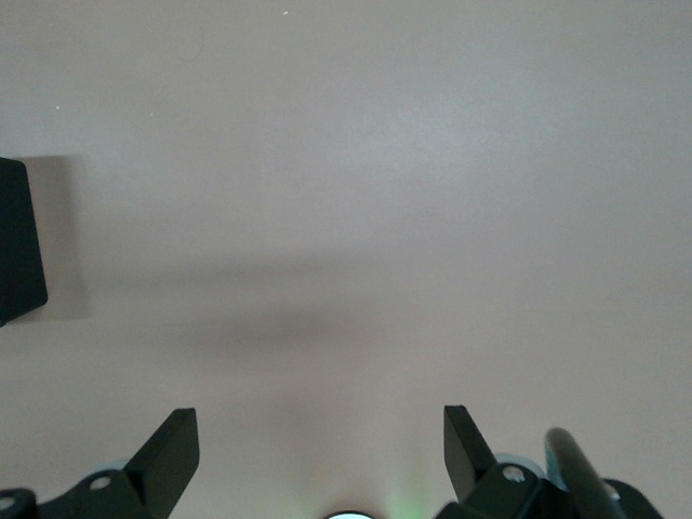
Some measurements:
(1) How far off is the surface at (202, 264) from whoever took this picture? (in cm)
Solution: That's 64.8 centimeters.
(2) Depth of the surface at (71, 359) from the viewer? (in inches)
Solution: Estimated at 26.8 inches.
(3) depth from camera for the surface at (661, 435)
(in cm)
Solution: I'd estimate 66.9 centimeters.
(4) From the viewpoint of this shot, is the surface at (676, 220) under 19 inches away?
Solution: No
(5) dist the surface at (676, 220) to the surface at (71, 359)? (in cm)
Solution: Roughly 96.8 centimeters in a straight line.
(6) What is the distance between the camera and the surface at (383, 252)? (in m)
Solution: Roughly 0.636 meters from the viewpoint.
